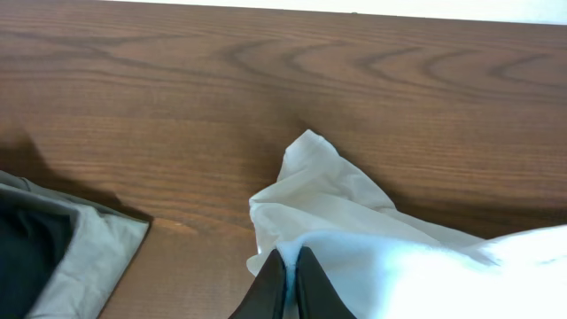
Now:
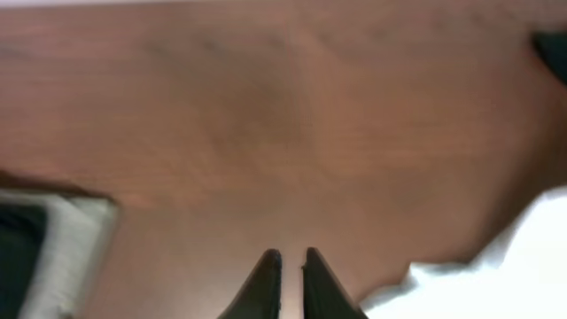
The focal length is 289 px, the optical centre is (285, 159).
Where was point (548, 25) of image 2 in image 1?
out of view
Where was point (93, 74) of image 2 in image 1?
[168, 83]
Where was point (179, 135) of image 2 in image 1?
[244, 161]
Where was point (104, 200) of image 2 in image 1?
[144, 225]
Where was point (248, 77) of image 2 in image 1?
[334, 108]
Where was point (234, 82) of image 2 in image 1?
[317, 112]
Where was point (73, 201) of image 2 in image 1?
[107, 218]
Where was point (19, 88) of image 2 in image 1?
[95, 87]
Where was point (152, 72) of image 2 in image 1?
[229, 88]
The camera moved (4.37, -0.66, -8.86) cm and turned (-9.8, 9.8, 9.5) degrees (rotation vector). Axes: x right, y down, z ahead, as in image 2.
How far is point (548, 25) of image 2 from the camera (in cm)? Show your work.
Match in image 1: out of view, so can't triangulate
Estimated depth ≈ 59.5 cm
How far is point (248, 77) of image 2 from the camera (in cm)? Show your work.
Match in image 1: (334, 108)
Lens distortion: small
Without the rotation = (334, 108) rotated by (9.8, -9.8, -9.5) degrees = (272, 52)
Shift in y = 52 - 77 = -25 px
Pixels from centre = 52 - 159 = -107 px
Depth = (focal length × move down - pixels from centre × move ahead) / shift = (289 × (-0.66) - (-107) × (-8.86)) / (-25) = (-190.74 - 948.02) / (-25) = -1138.76 / (-25) = 45.6 cm
